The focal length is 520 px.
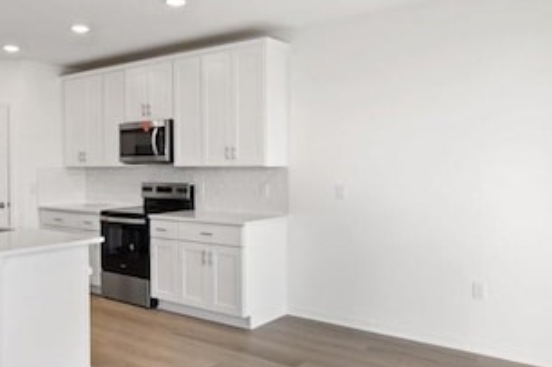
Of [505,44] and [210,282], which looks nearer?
[505,44]

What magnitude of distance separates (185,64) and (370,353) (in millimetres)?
3060

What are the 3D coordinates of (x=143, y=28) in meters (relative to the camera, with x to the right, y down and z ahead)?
(-1.17, -1.38, 4.53)

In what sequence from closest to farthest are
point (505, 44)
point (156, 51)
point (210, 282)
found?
point (505, 44) → point (210, 282) → point (156, 51)

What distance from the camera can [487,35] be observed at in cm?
362

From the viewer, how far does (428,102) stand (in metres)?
3.90

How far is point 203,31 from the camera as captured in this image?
15.4 feet

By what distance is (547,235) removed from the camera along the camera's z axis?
3466 millimetres

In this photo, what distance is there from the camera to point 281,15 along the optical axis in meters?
4.17

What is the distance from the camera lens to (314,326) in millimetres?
4394

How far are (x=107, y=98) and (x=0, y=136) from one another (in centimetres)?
133

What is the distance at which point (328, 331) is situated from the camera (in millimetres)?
4247

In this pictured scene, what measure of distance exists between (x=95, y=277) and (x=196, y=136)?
192 centimetres

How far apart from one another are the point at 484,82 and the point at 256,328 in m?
2.61

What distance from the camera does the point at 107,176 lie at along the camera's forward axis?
20.7 ft

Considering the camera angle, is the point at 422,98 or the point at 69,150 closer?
the point at 422,98

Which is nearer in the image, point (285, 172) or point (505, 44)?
point (505, 44)

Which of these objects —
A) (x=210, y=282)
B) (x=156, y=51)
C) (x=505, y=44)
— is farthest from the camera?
(x=156, y=51)

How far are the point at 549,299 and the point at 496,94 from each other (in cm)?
141

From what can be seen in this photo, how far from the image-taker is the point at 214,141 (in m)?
4.77

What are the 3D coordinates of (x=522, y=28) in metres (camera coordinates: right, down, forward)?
(1.65, -1.05, 3.49)

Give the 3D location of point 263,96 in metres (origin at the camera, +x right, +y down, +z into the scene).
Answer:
(-0.11, -0.75, 4.44)

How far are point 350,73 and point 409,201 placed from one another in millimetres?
1168
